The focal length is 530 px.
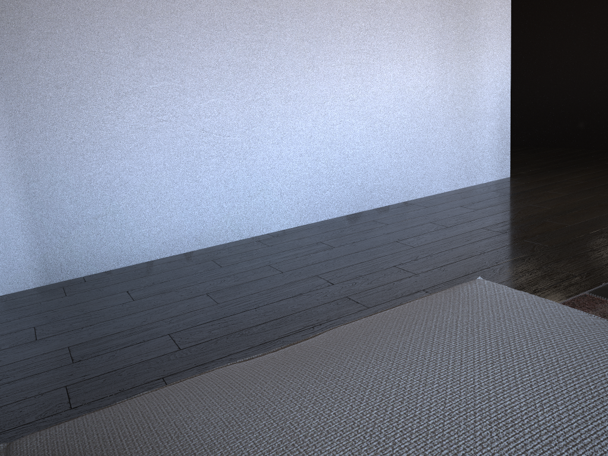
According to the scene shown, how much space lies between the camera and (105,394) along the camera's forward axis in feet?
5.13

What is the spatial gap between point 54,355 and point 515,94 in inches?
212

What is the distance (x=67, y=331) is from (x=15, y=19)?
1.43 m

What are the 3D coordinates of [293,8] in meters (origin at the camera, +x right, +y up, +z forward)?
(-0.06, 1.28, 3.01)

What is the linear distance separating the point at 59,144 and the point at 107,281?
2.30 ft

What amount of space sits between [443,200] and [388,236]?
35.1 inches

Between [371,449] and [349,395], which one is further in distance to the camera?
[349,395]

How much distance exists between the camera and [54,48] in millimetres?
2464

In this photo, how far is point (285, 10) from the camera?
3.00 meters

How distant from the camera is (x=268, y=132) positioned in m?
3.08

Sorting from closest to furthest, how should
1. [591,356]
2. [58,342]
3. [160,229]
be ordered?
[591,356] < [58,342] < [160,229]

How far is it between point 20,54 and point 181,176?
0.93 meters

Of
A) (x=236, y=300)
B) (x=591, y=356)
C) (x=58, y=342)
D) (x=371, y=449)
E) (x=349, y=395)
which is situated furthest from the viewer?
(x=236, y=300)

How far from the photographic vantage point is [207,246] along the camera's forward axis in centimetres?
302

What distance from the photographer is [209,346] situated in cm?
180

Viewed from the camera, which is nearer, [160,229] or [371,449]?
[371,449]

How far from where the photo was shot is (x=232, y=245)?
9.88ft

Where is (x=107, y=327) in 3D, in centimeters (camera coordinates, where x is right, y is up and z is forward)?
(-77, -37, 205)

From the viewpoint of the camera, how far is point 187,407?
780 millimetres

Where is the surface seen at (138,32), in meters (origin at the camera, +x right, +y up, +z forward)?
(-0.83, 0.99, 2.63)

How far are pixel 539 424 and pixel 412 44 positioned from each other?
3.23 meters

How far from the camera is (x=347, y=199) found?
3437 mm

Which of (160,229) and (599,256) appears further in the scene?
(160,229)
